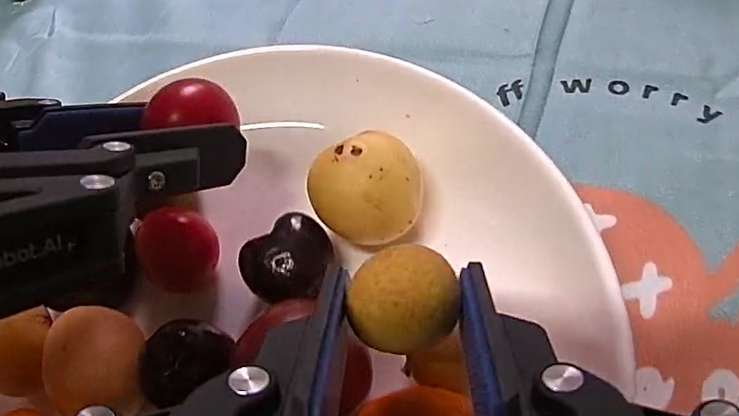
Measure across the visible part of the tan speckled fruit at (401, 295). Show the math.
Actual size ~ 2.3 cm
Opposite edges: (391, 248), (414, 351)
Size in the image = sqrt((414 - 391)**2 + (351 - 248)**2) = 106 px
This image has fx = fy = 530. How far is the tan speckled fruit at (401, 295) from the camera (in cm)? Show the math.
Depth = focal length * actual size / size in the image = 530 * 2.3 / 106 = 11.5 cm
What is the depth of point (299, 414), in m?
0.073
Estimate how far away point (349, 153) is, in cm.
16.5
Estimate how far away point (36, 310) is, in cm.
15.7
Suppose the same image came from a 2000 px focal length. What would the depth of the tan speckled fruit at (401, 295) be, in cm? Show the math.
Depth = focal length * actual size / size in the image = 2000 * 2.3 / 106 = 43.4 cm
